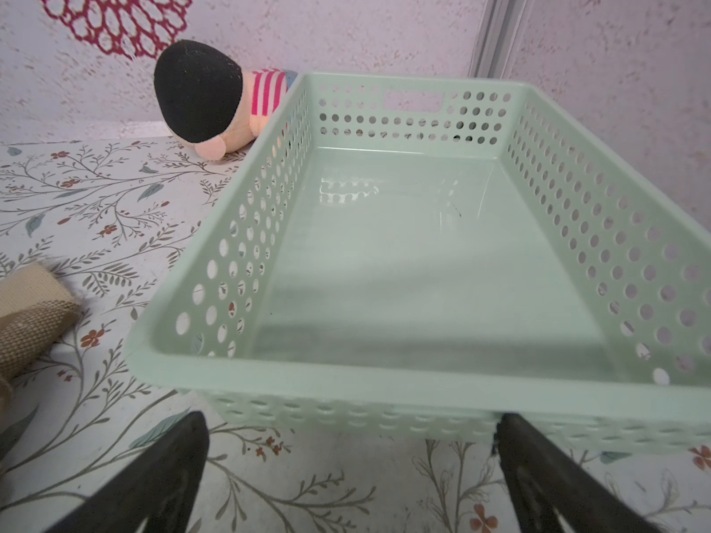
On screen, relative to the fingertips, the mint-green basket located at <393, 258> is higher.
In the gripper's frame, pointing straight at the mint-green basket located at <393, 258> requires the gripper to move down.
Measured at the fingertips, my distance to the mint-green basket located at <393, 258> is 16.6 centimetres.
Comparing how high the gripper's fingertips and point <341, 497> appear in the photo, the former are higher.
